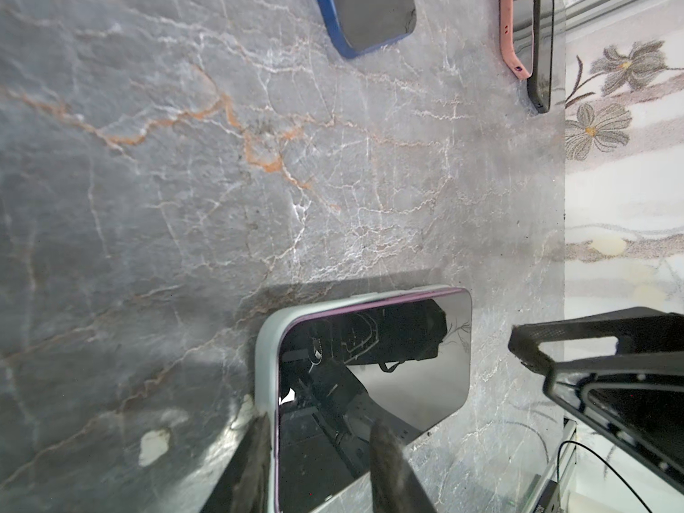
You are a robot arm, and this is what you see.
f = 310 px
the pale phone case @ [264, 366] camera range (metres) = 0.104
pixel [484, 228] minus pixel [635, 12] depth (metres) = -0.309
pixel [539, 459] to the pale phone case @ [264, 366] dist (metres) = 0.470
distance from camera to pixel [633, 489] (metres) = 0.559
